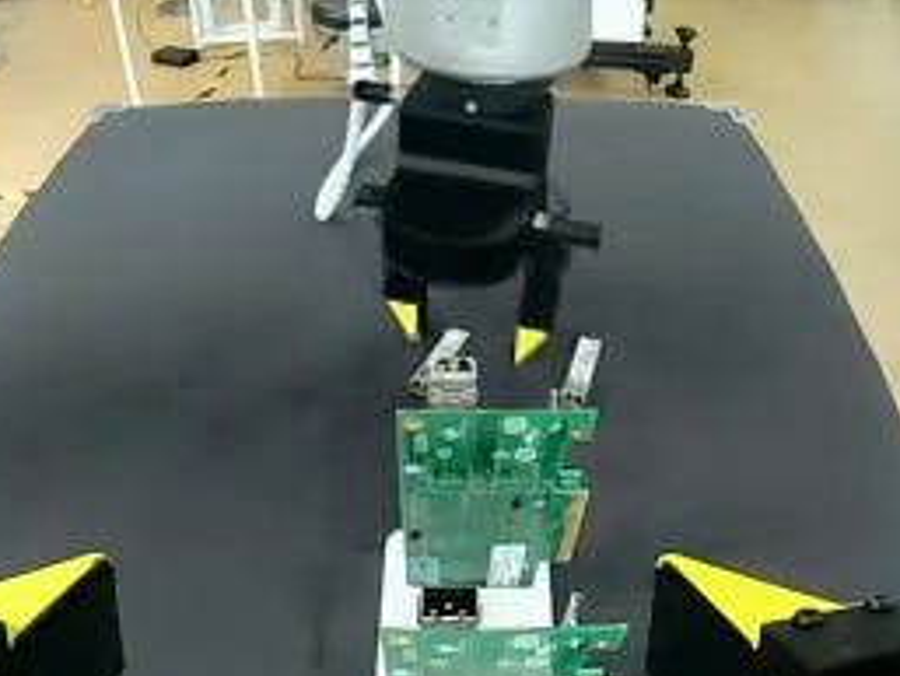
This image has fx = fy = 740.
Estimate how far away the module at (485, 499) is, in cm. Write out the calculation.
Real size ≈ 6.8 cm
Endpoints: (400, 499), (586, 499)
Apparent size = 586 - 400 = 186 px
Distance = focal length · real size / apparent size = 740 · 6.8 / 186 = 27.1 cm
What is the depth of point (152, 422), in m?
0.421
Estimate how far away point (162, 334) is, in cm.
47.8
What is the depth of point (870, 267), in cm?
167.6
